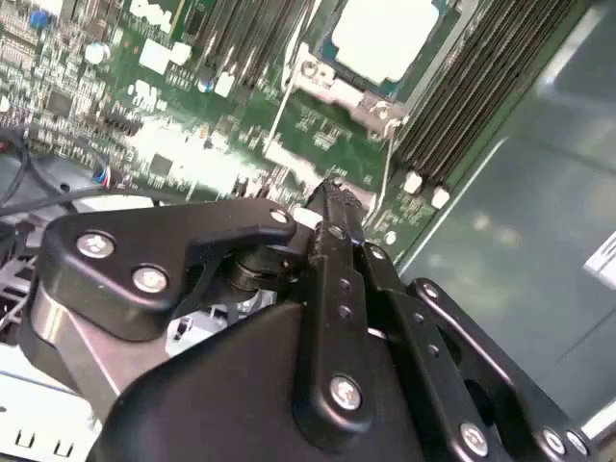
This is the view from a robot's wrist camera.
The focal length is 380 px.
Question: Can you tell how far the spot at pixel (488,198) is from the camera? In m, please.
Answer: 0.210 m.

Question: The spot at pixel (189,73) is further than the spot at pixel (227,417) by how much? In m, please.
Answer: Around 0.142 m deeper.

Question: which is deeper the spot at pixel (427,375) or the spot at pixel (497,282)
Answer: Farther: the spot at pixel (497,282)

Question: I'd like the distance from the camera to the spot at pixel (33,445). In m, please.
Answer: Roughly 0.197 m.

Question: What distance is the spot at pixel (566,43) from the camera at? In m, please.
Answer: The camera is 0.204 m from the spot at pixel (566,43).

